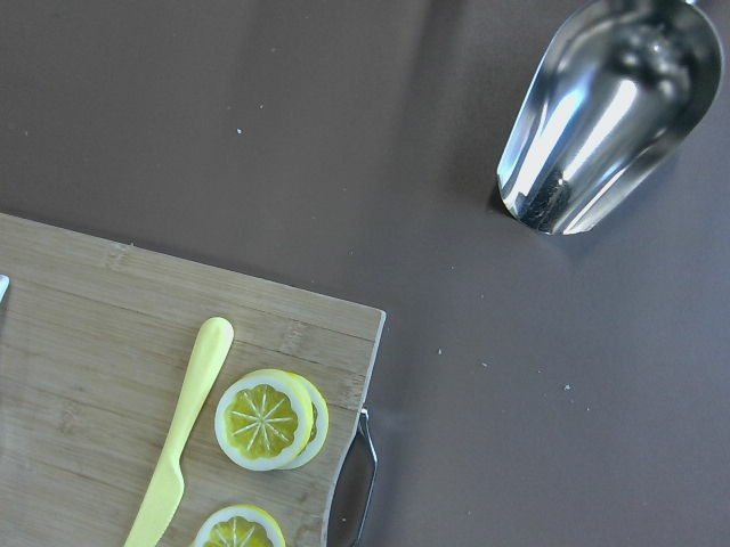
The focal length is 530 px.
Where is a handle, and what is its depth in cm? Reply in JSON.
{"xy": [213, 341], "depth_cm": 33.7}
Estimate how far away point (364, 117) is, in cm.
36.7
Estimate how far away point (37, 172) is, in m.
0.393
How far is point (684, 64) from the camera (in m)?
0.309
